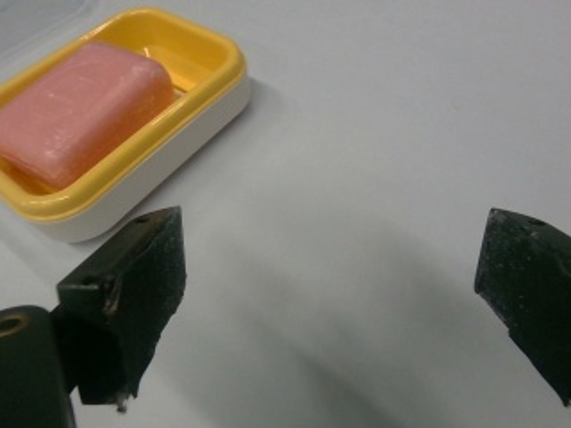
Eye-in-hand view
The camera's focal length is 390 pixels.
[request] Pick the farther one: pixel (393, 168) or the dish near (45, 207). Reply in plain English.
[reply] Pixel (393, 168) is further away.
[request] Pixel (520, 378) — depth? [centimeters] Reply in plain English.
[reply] It's 14.0 cm away.
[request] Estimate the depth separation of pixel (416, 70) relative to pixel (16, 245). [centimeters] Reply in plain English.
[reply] Estimated 5.0 cm.
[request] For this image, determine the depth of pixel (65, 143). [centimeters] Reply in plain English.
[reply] It's 16.4 cm away.
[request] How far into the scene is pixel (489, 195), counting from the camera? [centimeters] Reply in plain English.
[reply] Estimated at 18.4 cm.
